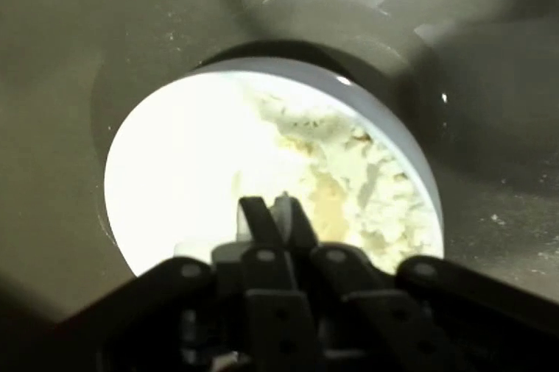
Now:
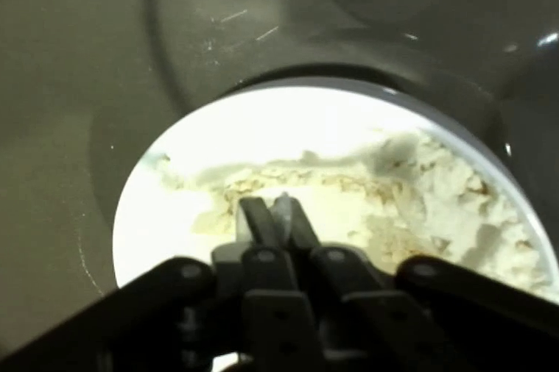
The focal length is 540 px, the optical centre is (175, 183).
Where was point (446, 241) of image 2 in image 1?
[346, 179]
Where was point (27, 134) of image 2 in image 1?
[42, 124]
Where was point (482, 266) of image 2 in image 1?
[373, 195]
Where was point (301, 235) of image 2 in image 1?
on the gripper
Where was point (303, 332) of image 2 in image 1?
on the gripper
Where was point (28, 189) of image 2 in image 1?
[50, 169]
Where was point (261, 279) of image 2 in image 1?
on the gripper
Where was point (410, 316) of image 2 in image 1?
on the gripper
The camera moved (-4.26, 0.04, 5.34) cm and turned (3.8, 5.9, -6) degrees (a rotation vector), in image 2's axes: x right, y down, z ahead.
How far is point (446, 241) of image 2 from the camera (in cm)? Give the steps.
Match in image 1: (346, 179)
Lens distortion: small
Corrected for the turn = (346, 179) rotated by (-3.8, -5.9, 6) degrees = (285, 229)
Parallax in x = 285 - 446 = -161 px
Pixels from centre = 285 - 175 = 110 px
Depth = (focal length * move right - pixels from centre * move ahead) / parallax = (540 * (-4.26) - 110 * 5.34) / (-161) = (-2300.4 - 587.4) / (-161) = -2887.8 / (-161) = 17.9 cm
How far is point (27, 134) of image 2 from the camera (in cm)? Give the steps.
Match in image 1: (42, 124)
Lens distortion: small
Corrected for the turn = (42, 124) rotated by (-3.8, -5.9, 6) degrees = (-12, 142)
Parallax in x = -12 - 27 = -39 px
Pixels from centre = -12 - 175 = -187 px
Depth = (focal length * move right - pixels from centre * move ahead) / parallax = (540 * (-4.26) - (-187) * 5.34) / (-39) = (-2300.4 - (-998.58)) / (-39) = -1301.82 / (-39) = 33.4 cm
